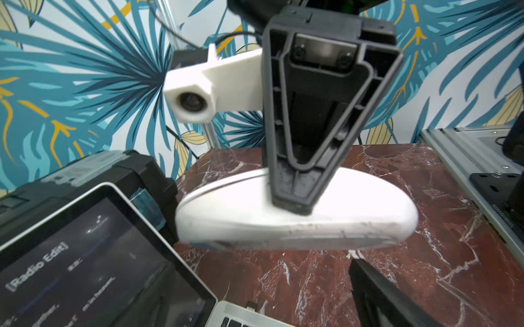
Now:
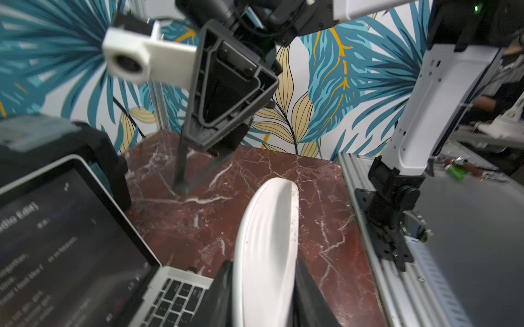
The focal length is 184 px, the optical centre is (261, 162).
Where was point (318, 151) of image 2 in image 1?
[390, 136]
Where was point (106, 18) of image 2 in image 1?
[151, 56]
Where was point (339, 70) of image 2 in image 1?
[407, 19]
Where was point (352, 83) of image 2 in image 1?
[431, 31]
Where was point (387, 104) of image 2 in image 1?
[499, 43]
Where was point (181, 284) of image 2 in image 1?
[241, 325]
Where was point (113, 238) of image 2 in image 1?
[157, 272]
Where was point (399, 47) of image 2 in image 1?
out of view
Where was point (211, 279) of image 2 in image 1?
[278, 321]
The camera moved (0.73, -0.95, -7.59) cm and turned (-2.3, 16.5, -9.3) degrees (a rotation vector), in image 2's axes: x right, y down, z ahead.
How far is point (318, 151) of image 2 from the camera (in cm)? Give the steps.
Same point in image 1: (390, 136)
Lens distortion: small
With the camera's turn undone = (390, 136) rotated by (2.3, -16.5, 9.3) degrees = (326, 147)
Disparity in x = 326 − 318 = 8 px, too small to triangulate
Estimated depth ≈ 73.6 cm
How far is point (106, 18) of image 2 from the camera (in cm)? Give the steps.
Same point in image 1: (151, 56)
Lens distortion: small, but non-square pixels can throw off triangulation
Estimated depth ≈ 51.8 cm
